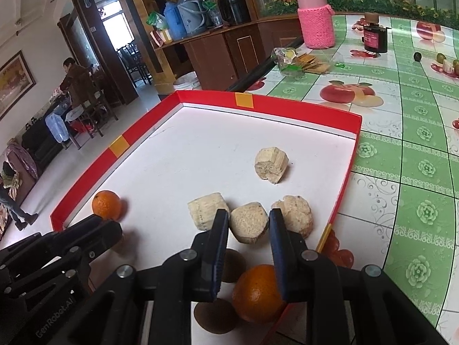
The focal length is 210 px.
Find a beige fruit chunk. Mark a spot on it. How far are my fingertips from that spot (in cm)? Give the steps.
Where the fingertips would meet: pixel (249, 221), depth ≈ 12.9 cm
Beige fruit chunk: pixel (271, 161), depth ≈ 15.9 cm
Ahead = object depth − fingertip depth = 15.9 − 12.9 = 3.0 cm
Right of the fingertips ≈ 1.7 cm
Down from the fingertips ≈ -3.7 cm
Distance = √(ahead² + right² + down²) = √(3.0² + 1.7² + (-3.7)²) = 5.1 cm
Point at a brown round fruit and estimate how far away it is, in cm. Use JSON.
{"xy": [235, 262], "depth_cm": 11.8}
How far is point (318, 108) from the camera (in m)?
0.192
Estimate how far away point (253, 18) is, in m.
1.197
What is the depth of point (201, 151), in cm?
22.3
